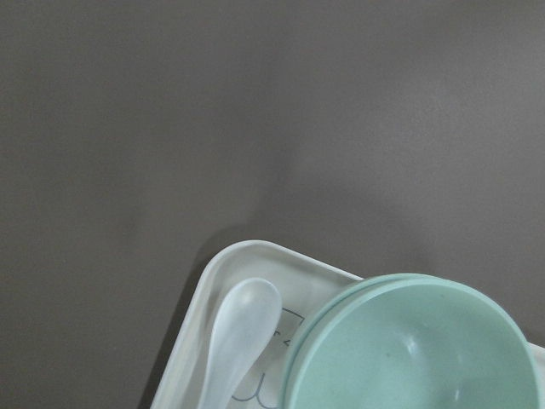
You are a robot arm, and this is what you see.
How far is the point at column 276, row 245 located from the point at column 250, row 98? (in cm) Round it. Digits only.
10

How much distance separates the camera from the point at column 410, row 139? (in cm) Round it. Digits only.
27

Say the depth of the point at column 181, row 204. (in cm) Round it. Digits only.
25

Which sits in front relative to the camera, the point at column 49, row 136 or the point at column 527, row 273?
point at column 49, row 136

The point at column 276, row 245 — depth? (in cm) Round it. Digits only.
24

i need the depth for the point at column 250, row 98
(in cm) Round it. Digits only.
26

